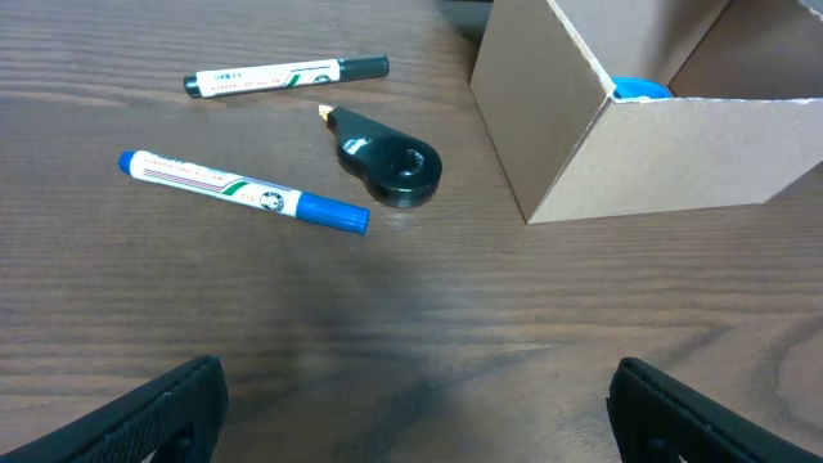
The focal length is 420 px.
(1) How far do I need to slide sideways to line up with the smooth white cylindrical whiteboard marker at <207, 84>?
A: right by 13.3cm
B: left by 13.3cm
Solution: B
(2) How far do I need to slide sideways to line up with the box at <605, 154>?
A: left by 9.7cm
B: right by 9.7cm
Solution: B
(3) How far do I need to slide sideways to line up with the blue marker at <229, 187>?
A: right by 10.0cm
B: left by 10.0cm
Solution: B
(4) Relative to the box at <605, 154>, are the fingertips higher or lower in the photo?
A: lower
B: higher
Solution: A
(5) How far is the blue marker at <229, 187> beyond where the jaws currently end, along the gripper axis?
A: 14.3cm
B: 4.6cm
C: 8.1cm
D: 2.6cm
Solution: A
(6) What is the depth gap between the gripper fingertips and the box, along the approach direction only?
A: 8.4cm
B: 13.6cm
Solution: B
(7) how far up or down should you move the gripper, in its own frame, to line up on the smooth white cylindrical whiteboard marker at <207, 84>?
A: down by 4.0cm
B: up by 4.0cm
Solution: B
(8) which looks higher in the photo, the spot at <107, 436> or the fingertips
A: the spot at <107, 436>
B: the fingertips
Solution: B
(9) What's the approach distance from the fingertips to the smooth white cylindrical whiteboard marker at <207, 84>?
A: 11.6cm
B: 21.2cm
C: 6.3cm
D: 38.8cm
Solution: B
